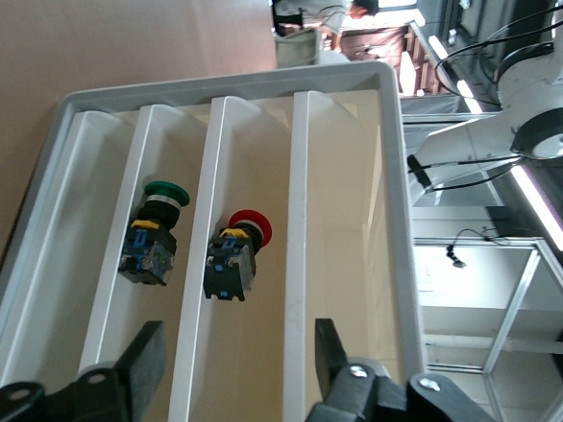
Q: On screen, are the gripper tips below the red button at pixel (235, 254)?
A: yes
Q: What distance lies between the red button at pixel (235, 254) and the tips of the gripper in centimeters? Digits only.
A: 9.4
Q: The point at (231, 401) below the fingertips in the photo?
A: yes
